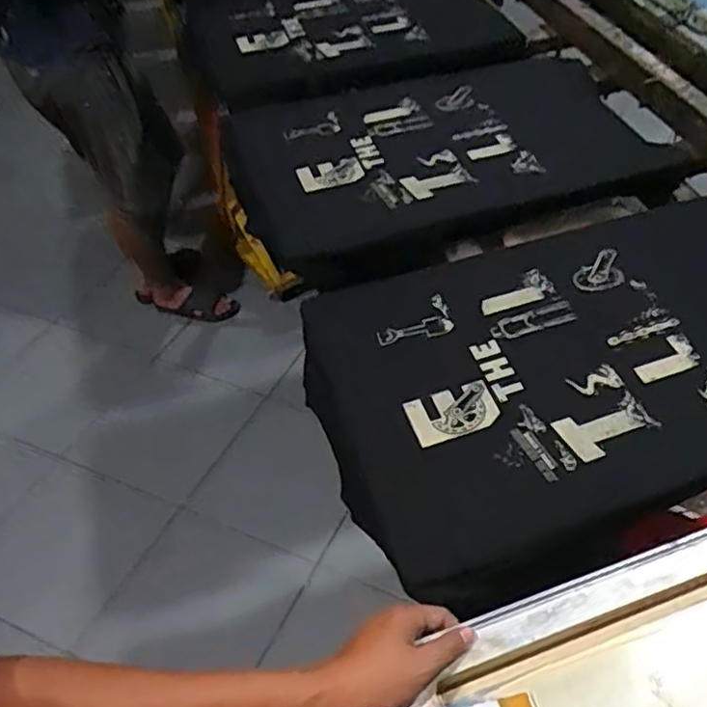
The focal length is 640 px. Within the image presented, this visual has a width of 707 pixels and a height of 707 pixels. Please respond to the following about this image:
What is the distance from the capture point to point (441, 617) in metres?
0.509

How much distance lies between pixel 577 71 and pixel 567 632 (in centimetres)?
105.6

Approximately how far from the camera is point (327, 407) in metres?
0.731

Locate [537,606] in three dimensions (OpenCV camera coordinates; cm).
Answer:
(15.0, 20.8, 49.4)

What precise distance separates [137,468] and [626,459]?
1.762 meters

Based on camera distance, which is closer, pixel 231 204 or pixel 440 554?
pixel 440 554

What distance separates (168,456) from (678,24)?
1.725 metres

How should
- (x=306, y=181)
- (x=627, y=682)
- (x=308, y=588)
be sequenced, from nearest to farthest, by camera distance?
(x=627, y=682)
(x=306, y=181)
(x=308, y=588)

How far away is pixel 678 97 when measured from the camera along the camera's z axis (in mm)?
977

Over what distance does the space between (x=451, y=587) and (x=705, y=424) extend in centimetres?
31.2

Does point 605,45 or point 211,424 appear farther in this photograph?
point 211,424

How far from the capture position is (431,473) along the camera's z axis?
2.090 feet

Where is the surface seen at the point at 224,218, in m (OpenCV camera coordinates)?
(-0.377, -0.397, 2.093)

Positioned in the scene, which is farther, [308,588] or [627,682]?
[308,588]

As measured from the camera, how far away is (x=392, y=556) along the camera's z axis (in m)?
0.598

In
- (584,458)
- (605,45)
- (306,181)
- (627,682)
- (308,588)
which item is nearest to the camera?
(627,682)

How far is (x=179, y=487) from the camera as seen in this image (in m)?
2.081

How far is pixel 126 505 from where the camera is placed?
2.116 meters

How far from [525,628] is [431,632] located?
0.075m

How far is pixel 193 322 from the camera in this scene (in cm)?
213.0

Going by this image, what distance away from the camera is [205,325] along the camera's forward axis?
2.125 metres

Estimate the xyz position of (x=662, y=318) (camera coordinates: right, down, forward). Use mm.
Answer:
(366, -40, 726)

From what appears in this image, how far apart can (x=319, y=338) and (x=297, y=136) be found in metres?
0.454
